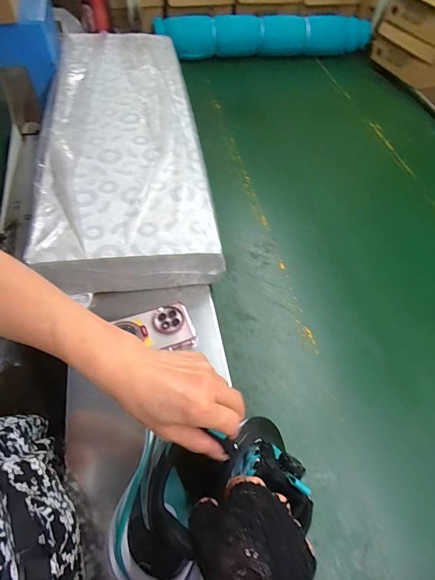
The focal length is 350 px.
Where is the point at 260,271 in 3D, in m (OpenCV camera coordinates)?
(0.086, -0.037, 0.691)

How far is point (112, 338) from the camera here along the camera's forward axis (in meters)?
0.292

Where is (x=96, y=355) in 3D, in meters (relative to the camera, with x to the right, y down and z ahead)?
(-0.097, 0.052, 0.281)

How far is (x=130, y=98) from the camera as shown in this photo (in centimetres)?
82.5

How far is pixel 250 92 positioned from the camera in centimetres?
112.5

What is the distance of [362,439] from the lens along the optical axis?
0.524 metres

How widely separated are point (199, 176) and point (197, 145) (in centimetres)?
10.5

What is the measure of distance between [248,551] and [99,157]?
2.243 ft

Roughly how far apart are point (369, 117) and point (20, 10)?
0.977 metres

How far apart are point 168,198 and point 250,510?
52.6 centimetres

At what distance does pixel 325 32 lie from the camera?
125.9 cm

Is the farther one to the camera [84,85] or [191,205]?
[84,85]

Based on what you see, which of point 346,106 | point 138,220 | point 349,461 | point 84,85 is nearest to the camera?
point 349,461

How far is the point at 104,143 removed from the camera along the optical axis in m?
0.717

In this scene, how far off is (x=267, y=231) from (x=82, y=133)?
0.437 metres

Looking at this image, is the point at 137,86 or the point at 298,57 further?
the point at 298,57

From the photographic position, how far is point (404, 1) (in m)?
1.079

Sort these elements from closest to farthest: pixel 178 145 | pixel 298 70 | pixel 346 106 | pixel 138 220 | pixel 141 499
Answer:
pixel 141 499
pixel 138 220
pixel 178 145
pixel 346 106
pixel 298 70

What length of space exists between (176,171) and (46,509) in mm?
572

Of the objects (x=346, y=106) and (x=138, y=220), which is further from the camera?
(x=346, y=106)

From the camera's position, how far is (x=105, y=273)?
566 mm

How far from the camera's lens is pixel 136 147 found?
71.8 cm

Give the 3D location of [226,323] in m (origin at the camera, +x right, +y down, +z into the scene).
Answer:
(0.016, 0.058, 0.615)
